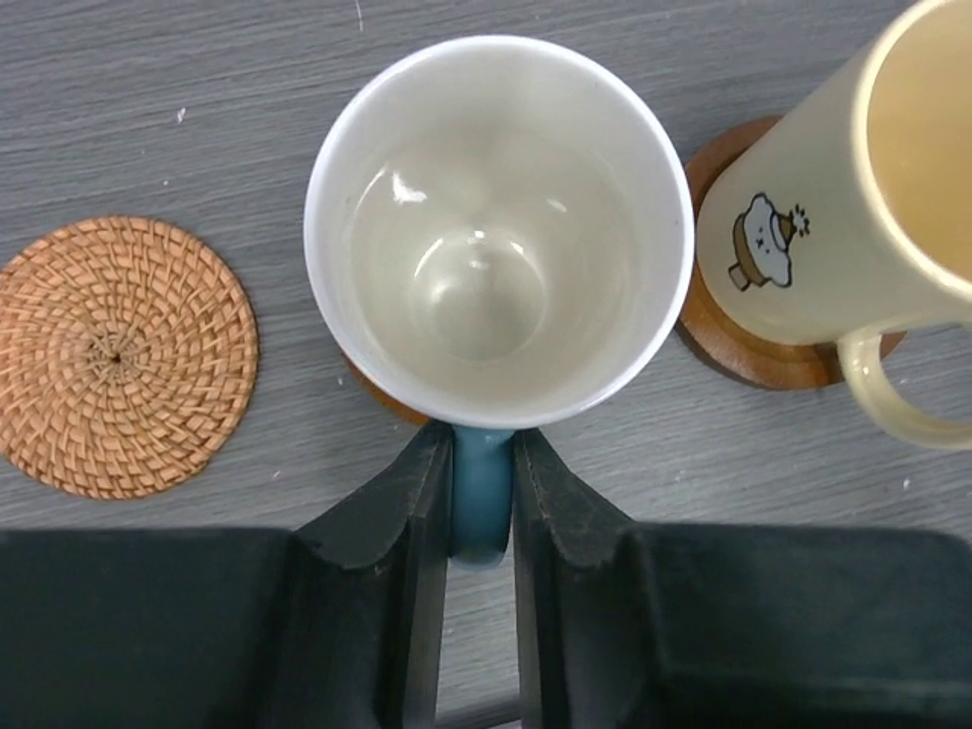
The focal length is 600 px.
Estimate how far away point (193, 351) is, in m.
0.222
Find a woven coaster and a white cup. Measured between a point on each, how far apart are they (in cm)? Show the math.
Woven coaster: pixel (122, 357), depth ≈ 22.0 cm
White cup: pixel (498, 228), depth ≈ 16.0 cm
Difference in the image plane ≈ 14.3 cm
Depth difference = 22.0 - 16.0 = 6.0 cm
Distance = √(difference in the image plane² + depth difference²) = √(14.3² + 6.0²) = 15.5 cm
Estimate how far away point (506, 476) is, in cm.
12.8
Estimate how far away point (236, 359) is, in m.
0.223
